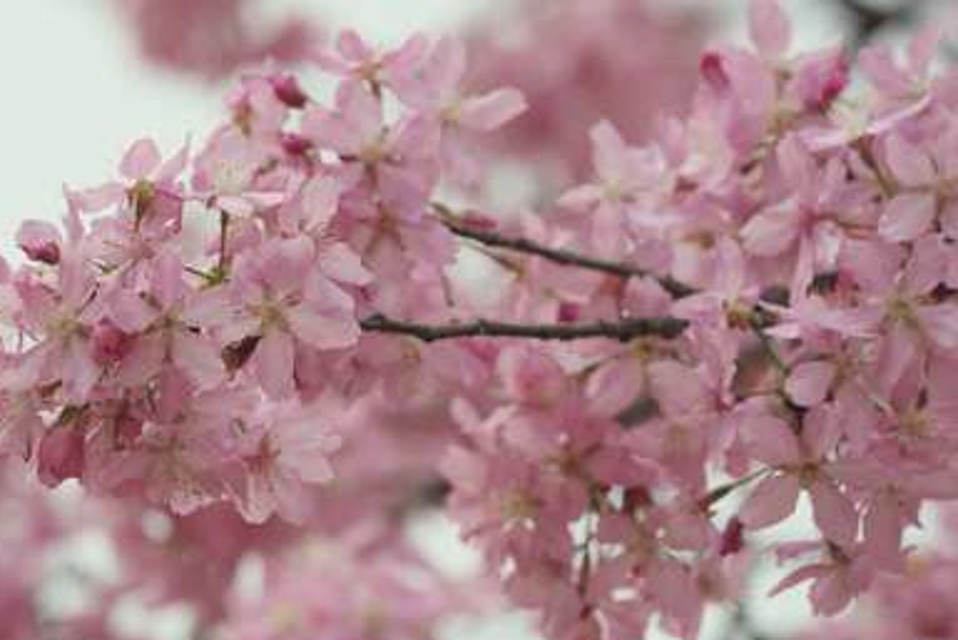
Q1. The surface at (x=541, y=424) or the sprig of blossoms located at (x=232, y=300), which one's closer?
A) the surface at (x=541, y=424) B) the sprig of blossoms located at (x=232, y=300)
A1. B

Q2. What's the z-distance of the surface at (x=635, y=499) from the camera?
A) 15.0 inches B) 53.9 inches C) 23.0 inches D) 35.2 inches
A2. C

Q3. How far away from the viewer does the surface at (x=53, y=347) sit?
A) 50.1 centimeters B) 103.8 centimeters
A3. A

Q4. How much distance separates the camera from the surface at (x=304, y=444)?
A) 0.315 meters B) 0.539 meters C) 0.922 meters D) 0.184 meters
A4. B

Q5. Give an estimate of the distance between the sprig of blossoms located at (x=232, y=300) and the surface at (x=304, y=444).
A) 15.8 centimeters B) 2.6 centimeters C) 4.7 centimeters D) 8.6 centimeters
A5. C

